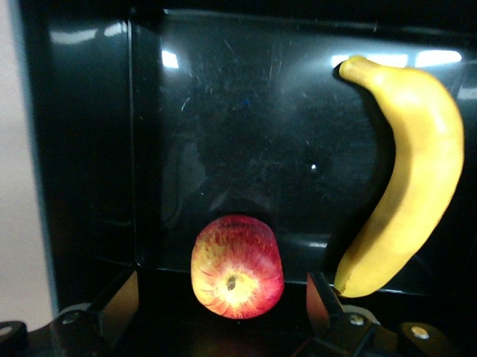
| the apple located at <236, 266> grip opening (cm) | 6 |
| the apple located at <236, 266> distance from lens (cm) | 19 |
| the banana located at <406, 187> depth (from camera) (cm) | 20 |
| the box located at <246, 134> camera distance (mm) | 231 |
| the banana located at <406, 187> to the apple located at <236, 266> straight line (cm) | 13 |
